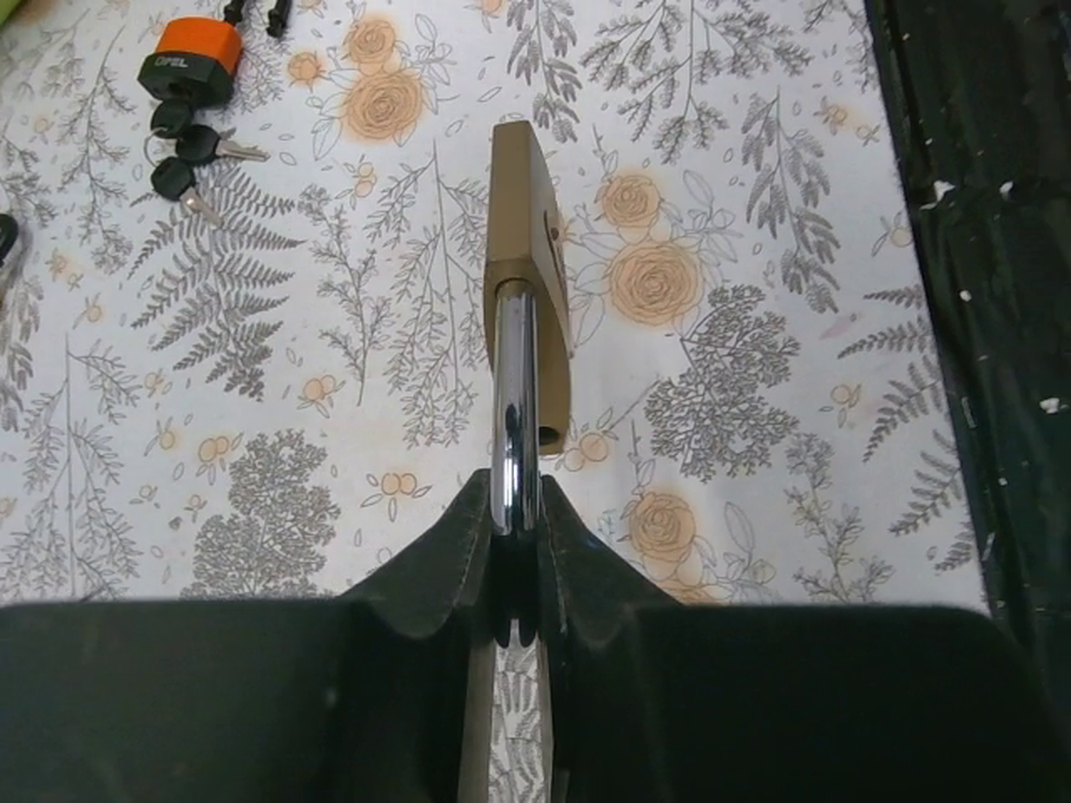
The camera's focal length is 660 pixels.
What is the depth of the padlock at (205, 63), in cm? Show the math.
True size ≈ 4.0 cm
Endpoints: (156, 52), (234, 70)
Apparent size = sqrt((234 - 156)^2 + (70 - 52)^2) = 80 px
Distance = focal length * true size / apparent size = 660 * 4.0 / 80 = 33.0 cm
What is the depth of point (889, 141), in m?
0.282
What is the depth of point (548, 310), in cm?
13.3
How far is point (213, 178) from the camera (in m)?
0.348
